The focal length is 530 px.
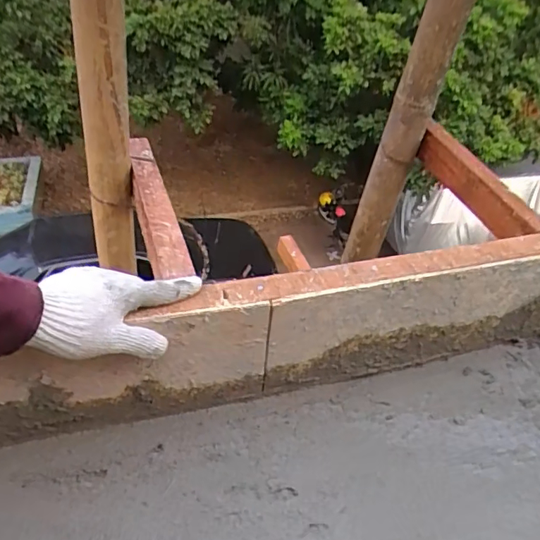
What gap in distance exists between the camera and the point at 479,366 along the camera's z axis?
2.361 ft

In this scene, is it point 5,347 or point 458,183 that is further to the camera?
point 458,183

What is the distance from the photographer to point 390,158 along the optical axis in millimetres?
884

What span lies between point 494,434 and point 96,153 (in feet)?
2.102

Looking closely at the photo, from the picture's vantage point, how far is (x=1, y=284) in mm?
439

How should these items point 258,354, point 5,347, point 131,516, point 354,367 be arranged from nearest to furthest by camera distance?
point 5,347
point 131,516
point 258,354
point 354,367

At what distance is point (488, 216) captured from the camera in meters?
0.801

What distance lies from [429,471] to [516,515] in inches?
3.80

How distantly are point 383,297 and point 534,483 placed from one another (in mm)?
274

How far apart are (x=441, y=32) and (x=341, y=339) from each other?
0.457 metres

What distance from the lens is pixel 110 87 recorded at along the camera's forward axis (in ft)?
2.190

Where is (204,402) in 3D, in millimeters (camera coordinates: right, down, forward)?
(-78, 157, 627)

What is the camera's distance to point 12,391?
0.528 metres

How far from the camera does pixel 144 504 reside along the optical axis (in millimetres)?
547

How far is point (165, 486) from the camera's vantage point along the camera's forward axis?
564mm

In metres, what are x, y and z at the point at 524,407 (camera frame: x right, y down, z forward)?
(0.327, 0.177, 0.678)

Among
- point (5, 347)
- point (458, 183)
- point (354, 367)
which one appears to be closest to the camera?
point (5, 347)

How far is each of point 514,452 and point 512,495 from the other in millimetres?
56

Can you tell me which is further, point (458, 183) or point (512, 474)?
point (458, 183)

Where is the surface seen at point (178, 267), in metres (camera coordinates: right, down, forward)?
(-0.103, -0.003, 0.597)

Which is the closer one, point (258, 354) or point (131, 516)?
point (131, 516)

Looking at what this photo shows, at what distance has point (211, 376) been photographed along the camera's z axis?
1.984 feet

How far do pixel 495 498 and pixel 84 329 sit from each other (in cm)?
47.6
